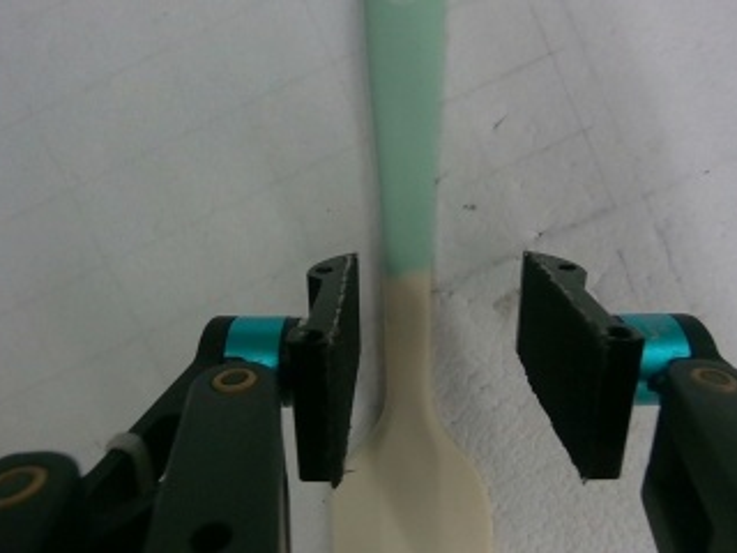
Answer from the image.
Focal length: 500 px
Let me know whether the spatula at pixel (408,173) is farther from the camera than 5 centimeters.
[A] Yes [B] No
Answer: A
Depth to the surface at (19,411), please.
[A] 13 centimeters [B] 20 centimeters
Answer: A
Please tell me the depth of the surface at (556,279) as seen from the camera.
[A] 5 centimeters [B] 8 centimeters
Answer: B
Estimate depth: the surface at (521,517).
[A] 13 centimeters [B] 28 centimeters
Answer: A
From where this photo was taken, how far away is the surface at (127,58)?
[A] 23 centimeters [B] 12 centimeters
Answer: B
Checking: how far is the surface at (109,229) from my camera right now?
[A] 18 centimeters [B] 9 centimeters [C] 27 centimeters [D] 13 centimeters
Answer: D
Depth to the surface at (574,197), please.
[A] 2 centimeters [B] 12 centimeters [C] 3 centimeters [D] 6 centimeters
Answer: B
